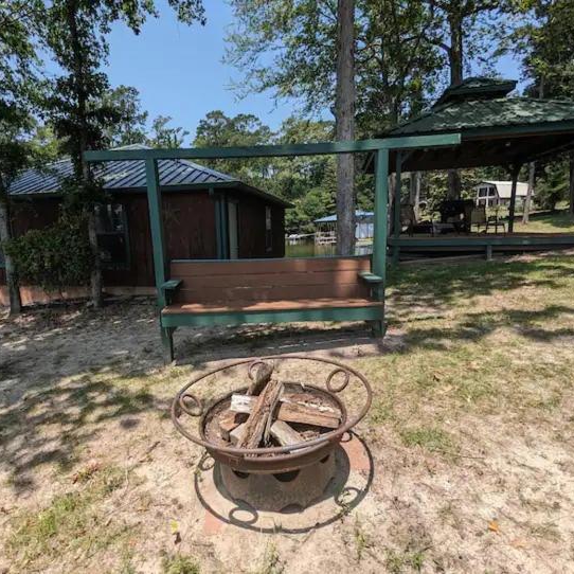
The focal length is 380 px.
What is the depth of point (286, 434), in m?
1.959
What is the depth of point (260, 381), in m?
2.326
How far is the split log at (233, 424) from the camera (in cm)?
220.3
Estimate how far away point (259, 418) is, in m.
2.045
